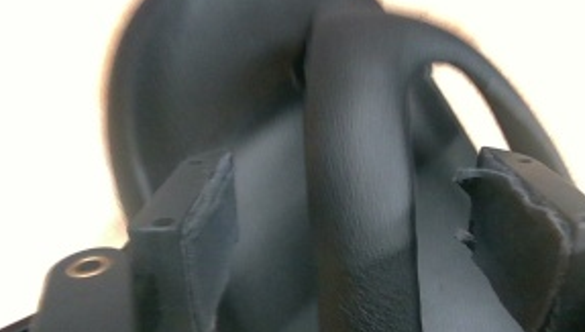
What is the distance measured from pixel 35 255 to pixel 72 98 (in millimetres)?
53

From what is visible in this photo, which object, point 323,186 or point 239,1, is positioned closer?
point 323,186

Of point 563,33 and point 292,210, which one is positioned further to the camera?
point 563,33

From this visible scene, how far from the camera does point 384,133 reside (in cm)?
8.8

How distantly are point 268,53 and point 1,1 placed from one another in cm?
8.7

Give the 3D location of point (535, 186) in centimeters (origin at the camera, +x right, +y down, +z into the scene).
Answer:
(4.8, 0.4, 8.3)

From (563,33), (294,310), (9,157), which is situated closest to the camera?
(294,310)

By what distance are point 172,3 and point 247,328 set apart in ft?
0.331

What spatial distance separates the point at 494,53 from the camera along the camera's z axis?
0.645ft

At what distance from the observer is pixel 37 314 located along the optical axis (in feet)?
0.209

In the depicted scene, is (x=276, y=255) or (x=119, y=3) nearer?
(x=276, y=255)

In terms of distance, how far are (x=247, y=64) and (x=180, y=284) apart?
3.69 inches

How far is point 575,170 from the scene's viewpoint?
0.185m

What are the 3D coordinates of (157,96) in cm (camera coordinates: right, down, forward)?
(-3.8, -2.0, 13.2)

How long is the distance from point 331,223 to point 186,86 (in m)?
0.074

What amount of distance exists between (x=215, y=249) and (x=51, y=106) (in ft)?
0.322

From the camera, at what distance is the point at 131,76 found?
0.448ft

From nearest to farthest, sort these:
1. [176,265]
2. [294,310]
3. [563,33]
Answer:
[176,265]
[294,310]
[563,33]

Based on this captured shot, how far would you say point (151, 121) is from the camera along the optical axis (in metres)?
0.129

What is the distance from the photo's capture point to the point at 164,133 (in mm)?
130

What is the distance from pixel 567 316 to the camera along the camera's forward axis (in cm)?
7.4

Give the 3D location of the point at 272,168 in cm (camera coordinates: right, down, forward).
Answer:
(-0.6, 0.1, 14.5)

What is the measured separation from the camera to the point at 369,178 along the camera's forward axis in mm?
85
